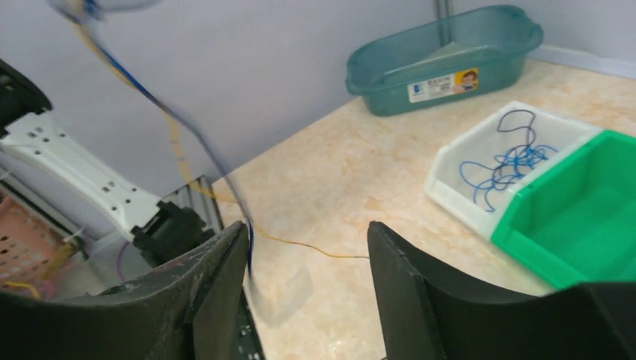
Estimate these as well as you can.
Q1. Is the shallow white plastic bin at (562, 131) located at the right of the gripper, in this picture?
A1. yes

Q2. Does the TCP fall short of the shallow white plastic bin at (562, 131) after 10 cm along its heading?
A2. yes

Q3. Under 20 cm from my fingertips to the green plastic bin at (566, 228)?
A3. no

